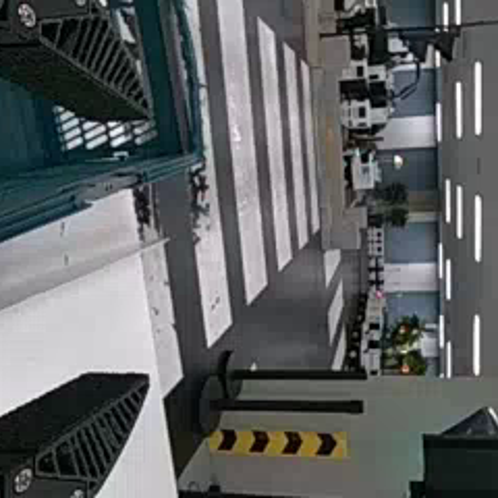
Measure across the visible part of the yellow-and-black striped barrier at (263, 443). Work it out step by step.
Physical span ≈ 77.1 cm
Edges: (210, 442), (347, 445)
Apparent span = √((347 - 210)² + (445 - 442)²) = 137 px
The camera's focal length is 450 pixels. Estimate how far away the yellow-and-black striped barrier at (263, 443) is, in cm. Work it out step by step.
Distance = focal length · physical span / apparent span = 450 · 77.1 / 137 = 253.2 cm
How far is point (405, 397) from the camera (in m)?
2.833
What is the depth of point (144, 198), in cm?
197.8
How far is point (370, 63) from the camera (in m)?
9.130
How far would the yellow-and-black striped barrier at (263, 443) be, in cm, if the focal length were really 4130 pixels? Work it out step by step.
Distance = focal length · physical span / apparent span = 4130 · 77.1 / 137 = 2324.3 cm
